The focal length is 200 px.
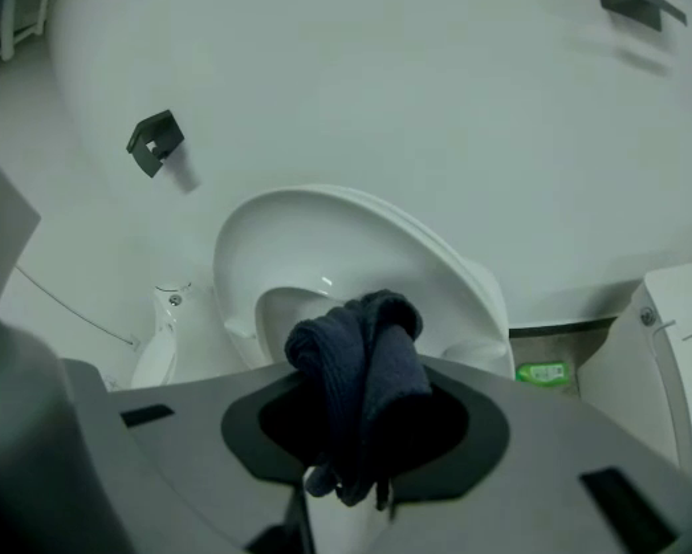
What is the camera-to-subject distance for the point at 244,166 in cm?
44.7

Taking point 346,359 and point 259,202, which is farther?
point 259,202

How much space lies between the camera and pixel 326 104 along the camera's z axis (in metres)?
0.292

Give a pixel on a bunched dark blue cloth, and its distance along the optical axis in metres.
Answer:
[358, 358], 0.089 metres

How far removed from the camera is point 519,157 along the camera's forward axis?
0.247 m

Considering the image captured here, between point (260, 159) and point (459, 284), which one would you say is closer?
point (459, 284)

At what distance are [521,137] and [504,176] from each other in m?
0.082

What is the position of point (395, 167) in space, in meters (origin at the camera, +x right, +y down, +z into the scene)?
(0.095, -0.214, 0.349)

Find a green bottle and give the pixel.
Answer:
(544,375)

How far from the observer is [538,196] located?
11.01 inches

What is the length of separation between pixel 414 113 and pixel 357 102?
103 millimetres

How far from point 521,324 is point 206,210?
1227mm

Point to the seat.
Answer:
(395, 245)

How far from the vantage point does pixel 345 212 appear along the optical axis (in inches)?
4.56

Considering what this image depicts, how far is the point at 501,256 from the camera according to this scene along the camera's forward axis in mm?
419

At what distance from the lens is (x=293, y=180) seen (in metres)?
0.442

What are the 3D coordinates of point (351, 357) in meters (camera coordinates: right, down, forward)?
(0.002, 0.036, 0.088)

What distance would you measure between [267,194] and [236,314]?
0.163 metres

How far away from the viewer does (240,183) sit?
0.493 metres
